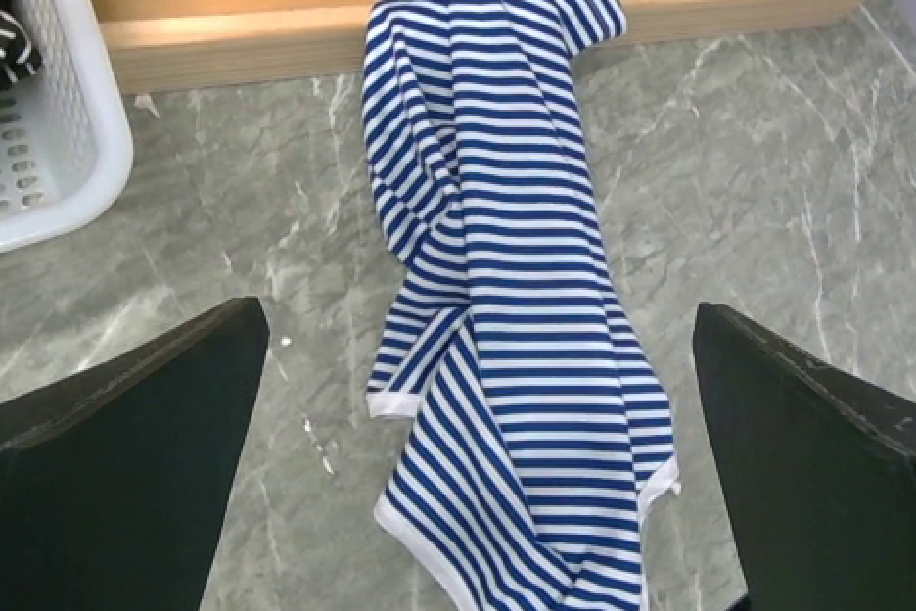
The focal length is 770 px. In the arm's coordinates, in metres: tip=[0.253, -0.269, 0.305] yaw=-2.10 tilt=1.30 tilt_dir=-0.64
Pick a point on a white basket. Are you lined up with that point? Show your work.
White basket: at (59, 143)
Going straight down, the gripper lands at: (311, 458)
Offset right in the image ~ -0.147 m
Offset up in the image ~ 0.148 m
Image right, in the arm's axes = (cos(yaw), sin(yaw)) = (cos(-2.10), sin(-2.10)) = (-0.505, -0.863)
Image up, in the arm's axes = (-sin(yaw), cos(yaw)) = (0.863, -0.505)
Move = offset right * image right + offset up * image up = -0.147 * (-0.505, -0.863) + 0.148 * (0.863, -0.505) = (0.202, 0.052) m
Target = tip + move = (0.253, -0.269) + (0.202, 0.052) = (0.455, -0.217) m
Length of the move = sqrt(0.202**2 + 0.052**2) = 0.209 m
Lined up (within 0.02 m)? 0.209 >= 0.02, so no
